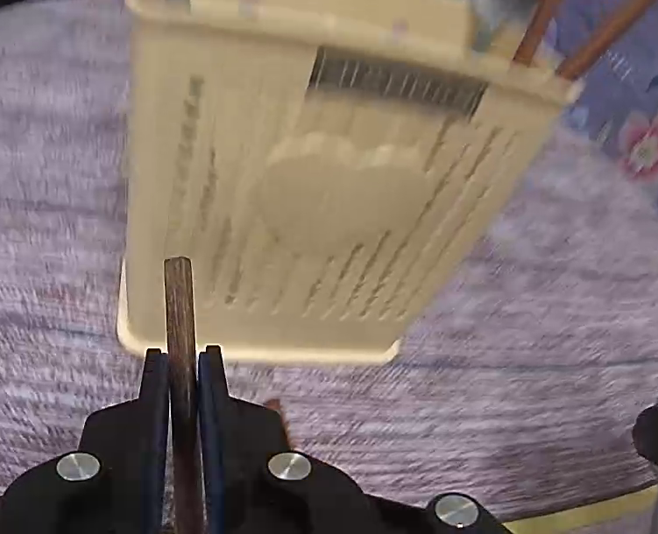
Question: Is the camera closer to pixel x=66, y=301 than to the cream perforated utensil holder at x=321, y=183? (Y/N)
Answer: N

Question: Length of the straight line joining the dark wooden chopstick at x=180, y=313 and pixel x=66, y=301? Answer in cm. Round it. Reply in plain English.
Answer: Close to 13 cm.

Question: Looking at this photo, what's the depth of pixel x=617, y=411? Answer in cm. Round it. Reply in plain English.
Answer: Estimated at 29 cm.

Question: Quick one: depth of pixel x=56, y=97? Answer in cm. Round it. Reply in plain English.
Answer: I'd estimate 32 cm.

Question: For my depth test, please say which of pixel x=641, y=191 and the dark wooden chopstick at x=180, y=313 is the farther object. Reply in plain English.
Answer: Pixel x=641, y=191 is deeper.

Question: Judge whether pixel x=350, y=56 lies more than 21 cm away from the camera. (Y/N)
Answer: N

Question: pixel x=269, y=260 or pixel x=116, y=47 nearer to camera
Reply in plain English.
Answer: Pixel x=269, y=260 is nearer the lens.

